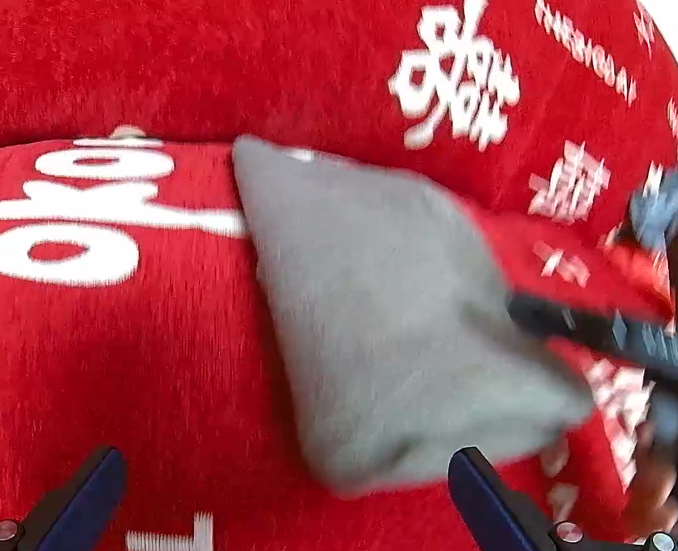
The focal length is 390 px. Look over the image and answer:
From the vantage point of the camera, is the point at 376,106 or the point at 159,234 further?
the point at 376,106

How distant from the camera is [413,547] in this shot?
164 mm

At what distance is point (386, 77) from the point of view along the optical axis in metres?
0.363

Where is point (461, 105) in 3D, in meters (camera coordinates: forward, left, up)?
(0.410, -0.148, 0.203)

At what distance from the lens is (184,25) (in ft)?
0.881

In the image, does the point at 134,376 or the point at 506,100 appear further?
the point at 506,100

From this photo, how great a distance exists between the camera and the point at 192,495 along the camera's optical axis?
143 mm

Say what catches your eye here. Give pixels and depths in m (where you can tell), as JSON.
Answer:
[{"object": "red sofa cover", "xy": [131, 360], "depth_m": 0.176}, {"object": "folded grey cloth", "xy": [381, 309]}]

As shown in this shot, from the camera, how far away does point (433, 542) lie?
169 millimetres

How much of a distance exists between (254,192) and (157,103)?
15.2 centimetres

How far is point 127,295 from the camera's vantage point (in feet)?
0.666

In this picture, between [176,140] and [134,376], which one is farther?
[176,140]

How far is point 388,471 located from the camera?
14.7 cm

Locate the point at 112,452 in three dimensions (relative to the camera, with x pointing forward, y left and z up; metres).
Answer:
(0.085, 0.062, -0.048)

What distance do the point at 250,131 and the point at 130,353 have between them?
0.276m

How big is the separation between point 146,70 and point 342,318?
0.938 ft

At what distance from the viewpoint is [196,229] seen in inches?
10.50

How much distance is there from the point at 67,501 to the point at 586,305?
2.006ft
